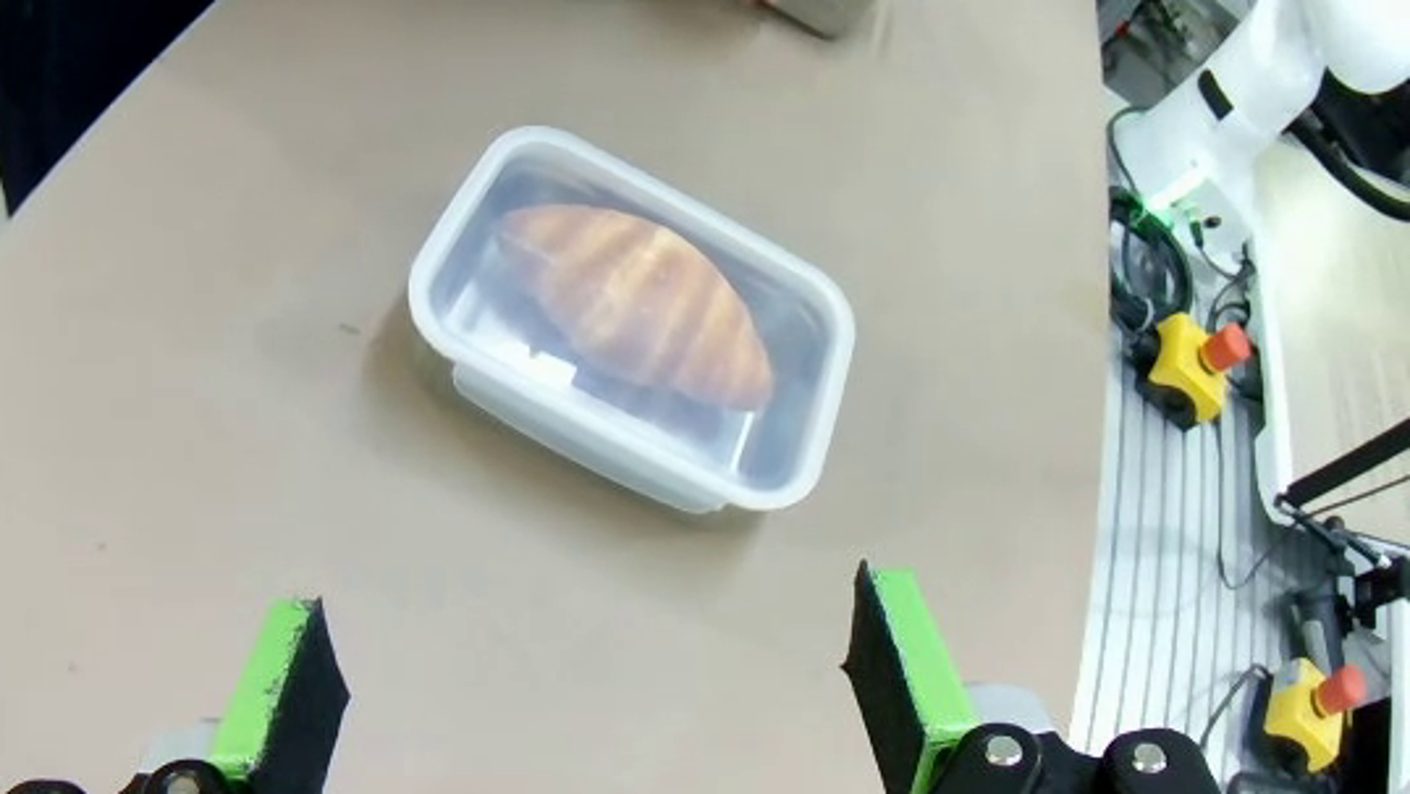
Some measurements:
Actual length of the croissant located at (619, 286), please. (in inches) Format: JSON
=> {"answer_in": 4.9}
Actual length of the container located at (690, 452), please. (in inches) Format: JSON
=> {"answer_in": 7.6}
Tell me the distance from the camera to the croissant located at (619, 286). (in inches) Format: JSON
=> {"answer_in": 16.6}
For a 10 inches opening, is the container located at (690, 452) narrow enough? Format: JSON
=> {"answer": true}
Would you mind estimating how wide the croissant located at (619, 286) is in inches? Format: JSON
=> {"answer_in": 2.8}
